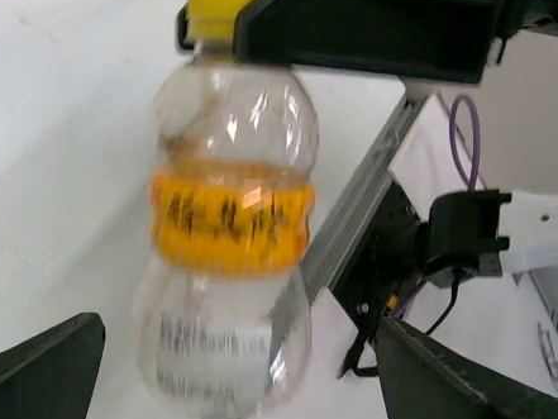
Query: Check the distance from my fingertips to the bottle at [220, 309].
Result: 0.7 cm.
